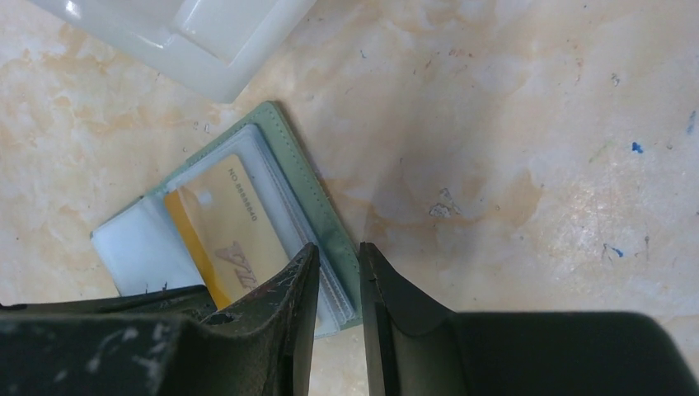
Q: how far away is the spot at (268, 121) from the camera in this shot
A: 15.3 centimeters
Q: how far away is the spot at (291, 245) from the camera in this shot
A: 16.1 centimeters
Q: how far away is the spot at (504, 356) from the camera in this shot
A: 3.1 centimeters
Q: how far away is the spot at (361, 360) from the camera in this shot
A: 16.8 centimeters
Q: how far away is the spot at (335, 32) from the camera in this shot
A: 13.5 centimeters
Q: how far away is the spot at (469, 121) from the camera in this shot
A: 12.5 centimeters
